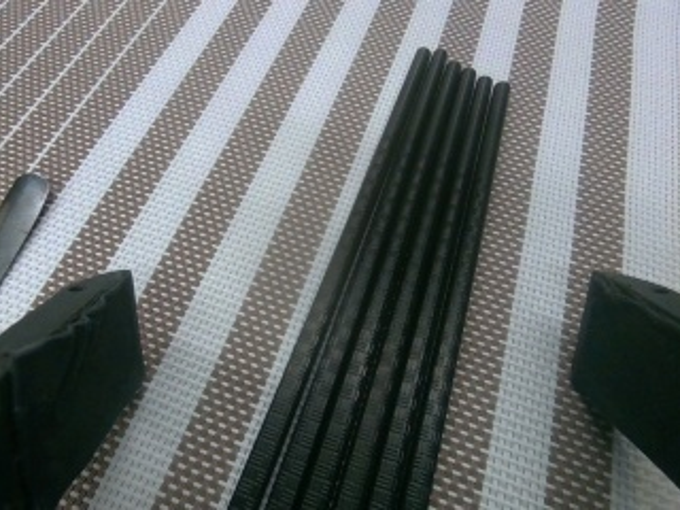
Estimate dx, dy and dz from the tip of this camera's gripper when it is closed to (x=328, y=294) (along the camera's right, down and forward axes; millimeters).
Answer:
(-5, 2, -9)

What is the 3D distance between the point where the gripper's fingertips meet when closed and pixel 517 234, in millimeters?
43

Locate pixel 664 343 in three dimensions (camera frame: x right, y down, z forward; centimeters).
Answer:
(4.6, 1.3, 6.8)

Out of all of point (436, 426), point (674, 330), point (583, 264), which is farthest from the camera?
point (583, 264)

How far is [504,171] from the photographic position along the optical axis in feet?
0.41

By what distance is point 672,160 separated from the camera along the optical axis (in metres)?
0.13

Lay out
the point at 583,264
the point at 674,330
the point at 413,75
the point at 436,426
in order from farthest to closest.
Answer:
the point at 413,75
the point at 583,264
the point at 436,426
the point at 674,330

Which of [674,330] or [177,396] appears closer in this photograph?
[674,330]

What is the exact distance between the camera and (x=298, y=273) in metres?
0.11

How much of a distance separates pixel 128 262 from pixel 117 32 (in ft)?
0.28

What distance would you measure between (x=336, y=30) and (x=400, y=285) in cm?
8.9

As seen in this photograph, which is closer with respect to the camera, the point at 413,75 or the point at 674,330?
the point at 674,330

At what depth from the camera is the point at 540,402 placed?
0.318ft

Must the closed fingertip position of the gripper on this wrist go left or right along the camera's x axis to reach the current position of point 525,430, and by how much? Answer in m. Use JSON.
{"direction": "right", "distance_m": 0.035}

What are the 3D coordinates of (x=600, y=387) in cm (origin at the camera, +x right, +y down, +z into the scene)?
(4.4, 2.2, 8.0)

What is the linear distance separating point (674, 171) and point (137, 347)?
0.14m

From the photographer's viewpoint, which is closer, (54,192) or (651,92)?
(54,192)

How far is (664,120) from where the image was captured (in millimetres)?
135

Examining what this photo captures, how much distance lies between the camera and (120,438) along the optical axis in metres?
0.09

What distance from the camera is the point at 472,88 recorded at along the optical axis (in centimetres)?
13.4

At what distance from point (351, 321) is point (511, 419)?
0.123 ft

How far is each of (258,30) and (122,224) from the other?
0.08 meters

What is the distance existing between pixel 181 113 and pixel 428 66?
7.3 centimetres

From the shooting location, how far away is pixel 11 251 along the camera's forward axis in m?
0.11

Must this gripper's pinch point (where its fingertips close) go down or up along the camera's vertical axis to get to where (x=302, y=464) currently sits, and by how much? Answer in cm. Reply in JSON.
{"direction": "down", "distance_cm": 3.3}

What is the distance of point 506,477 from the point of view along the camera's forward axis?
0.09 m

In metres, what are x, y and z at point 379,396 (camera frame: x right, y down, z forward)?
(0.008, 0.028, 0.093)
